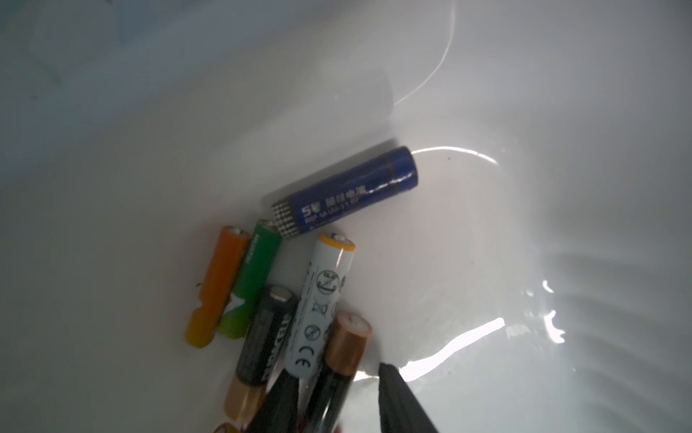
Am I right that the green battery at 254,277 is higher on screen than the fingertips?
Yes.
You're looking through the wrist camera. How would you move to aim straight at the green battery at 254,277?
Shift it 3.1 centimeters left and 3.4 centimeters up.
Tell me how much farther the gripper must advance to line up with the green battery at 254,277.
0.7 centimeters in the pointing direction.
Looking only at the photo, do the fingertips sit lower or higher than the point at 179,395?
In the photo, the fingertips appear higher than the point at 179,395.
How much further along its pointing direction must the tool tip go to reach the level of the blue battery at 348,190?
1.2 centimeters in the pointing direction.
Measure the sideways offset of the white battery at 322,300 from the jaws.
Approximately 0.6 centimeters left.
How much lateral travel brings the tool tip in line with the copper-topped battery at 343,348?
It's 0.1 centimeters right.
